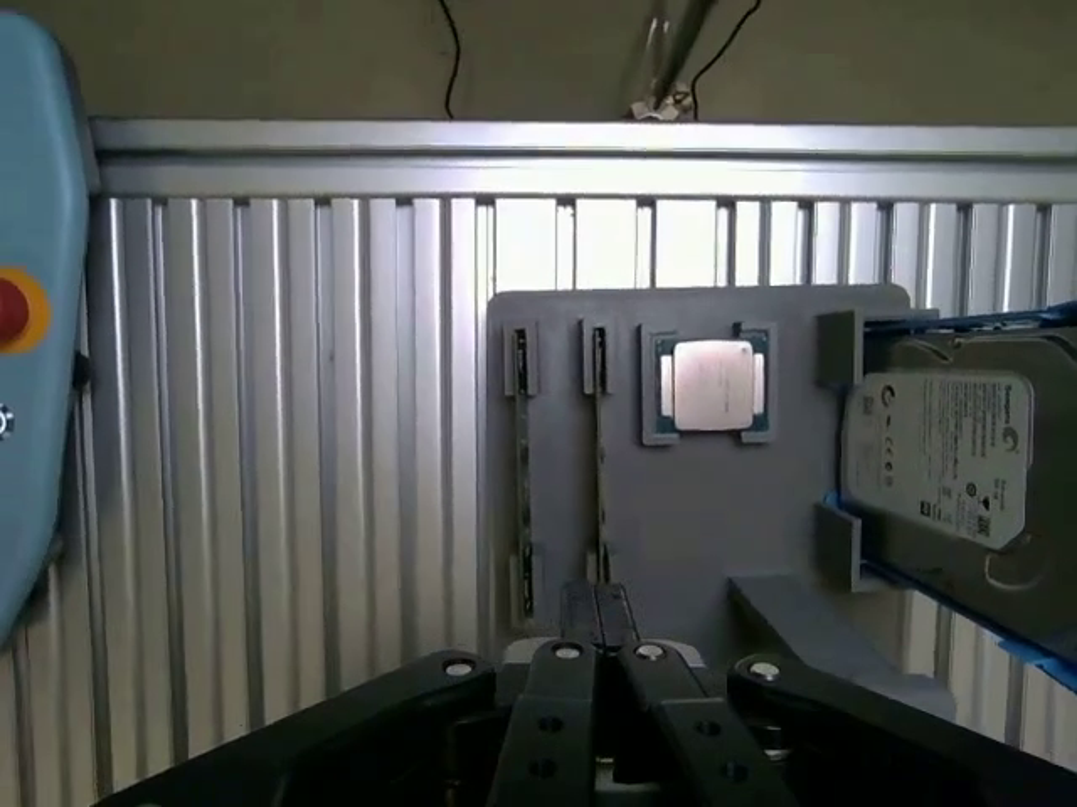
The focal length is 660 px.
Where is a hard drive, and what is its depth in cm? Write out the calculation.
Location: (960, 429)
Edges: (959, 330), (959, 609)
Apparent size = 609 - 330 = 279 px
Real size ≈ 10.1 cm
Depth = focal length × real size / apparent size = 660 × 10.1 / 279 = 23.9 cm
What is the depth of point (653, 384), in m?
0.31
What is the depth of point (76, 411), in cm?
32.8
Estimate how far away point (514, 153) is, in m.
0.33
